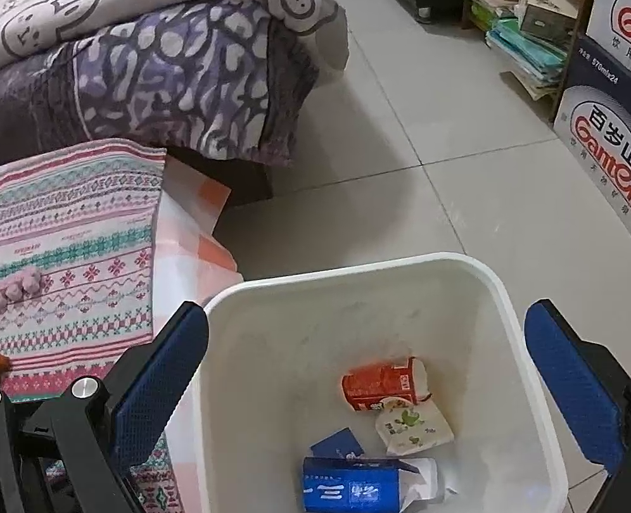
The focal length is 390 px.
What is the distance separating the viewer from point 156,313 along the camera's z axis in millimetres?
289

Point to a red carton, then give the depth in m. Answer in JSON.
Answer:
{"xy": [382, 383], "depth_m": 0.440}

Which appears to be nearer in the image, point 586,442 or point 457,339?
point 586,442

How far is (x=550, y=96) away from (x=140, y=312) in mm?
897

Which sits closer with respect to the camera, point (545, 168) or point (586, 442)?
point (586, 442)

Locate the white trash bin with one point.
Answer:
(528, 354)

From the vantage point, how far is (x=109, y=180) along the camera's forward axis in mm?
384

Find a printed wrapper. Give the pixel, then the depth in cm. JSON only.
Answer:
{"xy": [414, 427], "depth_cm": 41.1}

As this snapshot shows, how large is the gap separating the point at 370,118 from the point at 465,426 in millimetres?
635

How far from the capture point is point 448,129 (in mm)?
740

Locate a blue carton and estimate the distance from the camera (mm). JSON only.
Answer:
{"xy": [363, 487], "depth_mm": 377}

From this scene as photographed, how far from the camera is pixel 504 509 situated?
255mm

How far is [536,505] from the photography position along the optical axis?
197mm

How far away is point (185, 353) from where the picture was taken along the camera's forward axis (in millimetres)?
99

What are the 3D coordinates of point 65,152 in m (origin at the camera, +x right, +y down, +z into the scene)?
(-0.335, -0.119, 0.425)

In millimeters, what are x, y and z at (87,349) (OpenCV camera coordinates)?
(-188, 82, 276)

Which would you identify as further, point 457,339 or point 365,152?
point 365,152

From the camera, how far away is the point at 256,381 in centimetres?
36.3

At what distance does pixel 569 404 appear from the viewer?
0.075m

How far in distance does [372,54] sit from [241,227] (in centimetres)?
61.7

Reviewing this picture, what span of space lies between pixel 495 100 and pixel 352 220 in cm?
46.9
